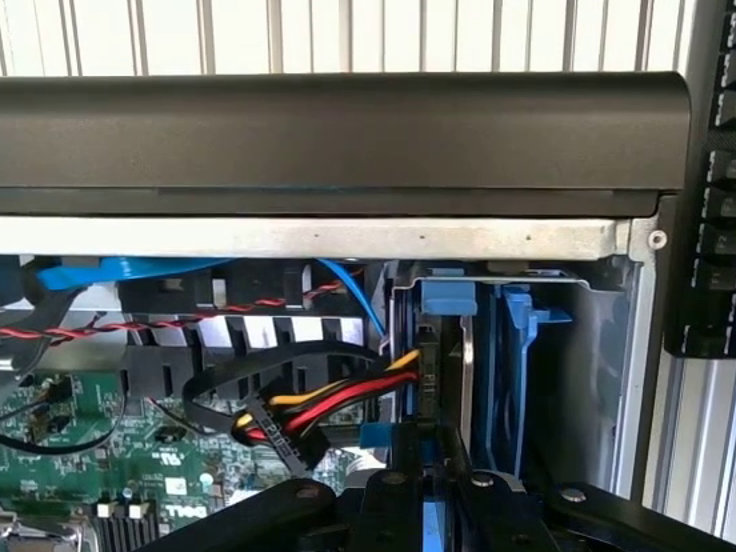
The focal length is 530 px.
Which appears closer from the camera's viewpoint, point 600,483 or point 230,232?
point 230,232

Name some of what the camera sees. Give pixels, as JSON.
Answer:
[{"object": "disk", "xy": [438, 535]}]

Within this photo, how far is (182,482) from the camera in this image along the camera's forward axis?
13.19 inches

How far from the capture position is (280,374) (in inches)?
9.15

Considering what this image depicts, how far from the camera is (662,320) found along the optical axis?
14.1 centimetres

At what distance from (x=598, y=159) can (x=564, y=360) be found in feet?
0.33

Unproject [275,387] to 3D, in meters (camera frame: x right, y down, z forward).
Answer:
(-0.041, 0.050, 0.234)

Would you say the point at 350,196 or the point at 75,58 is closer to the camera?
the point at 350,196

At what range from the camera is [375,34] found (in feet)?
0.98

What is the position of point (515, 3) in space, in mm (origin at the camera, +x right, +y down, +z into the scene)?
(82, -151, 291)

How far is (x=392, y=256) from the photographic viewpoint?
0.466ft

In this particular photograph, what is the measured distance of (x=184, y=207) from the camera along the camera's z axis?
14.5 centimetres

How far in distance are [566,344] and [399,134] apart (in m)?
0.12

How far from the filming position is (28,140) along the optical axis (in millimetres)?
145

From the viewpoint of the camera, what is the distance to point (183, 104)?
141mm

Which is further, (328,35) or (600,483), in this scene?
(328,35)

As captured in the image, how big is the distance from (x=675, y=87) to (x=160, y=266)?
149 mm

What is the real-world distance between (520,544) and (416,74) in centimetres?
11.5
